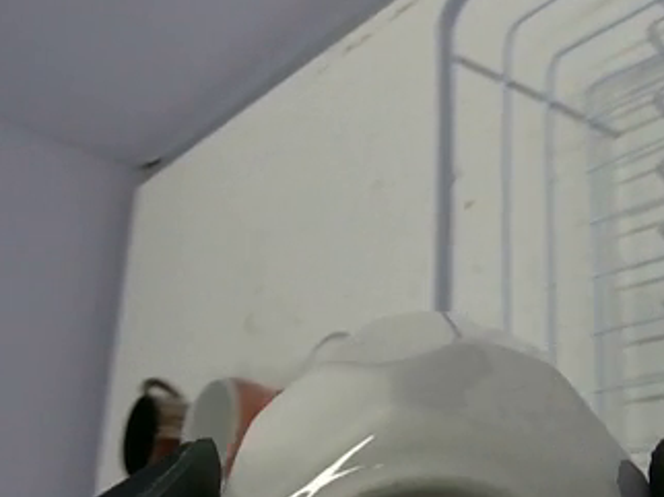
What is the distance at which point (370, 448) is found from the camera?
0.109m

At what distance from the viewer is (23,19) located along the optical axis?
80.6cm

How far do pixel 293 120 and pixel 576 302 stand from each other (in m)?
0.385

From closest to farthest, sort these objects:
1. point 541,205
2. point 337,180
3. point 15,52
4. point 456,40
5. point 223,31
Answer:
point 541,205
point 456,40
point 337,180
point 223,31
point 15,52

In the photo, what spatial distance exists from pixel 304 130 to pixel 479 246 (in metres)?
0.271

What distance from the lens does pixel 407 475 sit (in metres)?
0.103

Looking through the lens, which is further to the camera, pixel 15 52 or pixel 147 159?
pixel 147 159

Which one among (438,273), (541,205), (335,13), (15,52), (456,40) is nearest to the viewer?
(541,205)

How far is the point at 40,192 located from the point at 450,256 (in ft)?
2.083

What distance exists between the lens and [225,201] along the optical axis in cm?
81.6

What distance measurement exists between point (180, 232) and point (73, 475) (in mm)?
305

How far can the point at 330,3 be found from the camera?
0.728 meters

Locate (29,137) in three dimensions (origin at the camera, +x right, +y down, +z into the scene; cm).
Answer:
(-34.7, -12.7, 101.1)

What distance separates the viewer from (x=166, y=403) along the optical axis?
621 millimetres

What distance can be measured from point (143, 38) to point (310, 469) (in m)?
0.757

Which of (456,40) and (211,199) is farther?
(211,199)

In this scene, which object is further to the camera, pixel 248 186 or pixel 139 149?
pixel 139 149

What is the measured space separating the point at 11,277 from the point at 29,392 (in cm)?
13.0

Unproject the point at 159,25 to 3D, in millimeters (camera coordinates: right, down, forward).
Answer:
(-155, -203, 792)

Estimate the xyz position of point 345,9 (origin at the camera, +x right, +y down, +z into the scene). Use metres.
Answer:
(0.014, -0.205, 0.724)

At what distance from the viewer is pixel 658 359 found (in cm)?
37.4

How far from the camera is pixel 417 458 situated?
0.105 m

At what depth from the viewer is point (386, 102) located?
63.0cm
